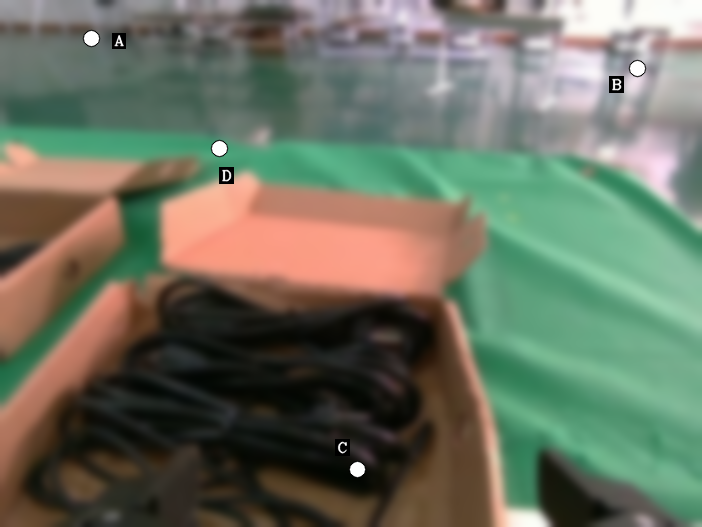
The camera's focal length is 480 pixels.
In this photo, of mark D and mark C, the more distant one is mark D.
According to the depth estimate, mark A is 5.2m from the camera.
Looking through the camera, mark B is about 4.0m away.
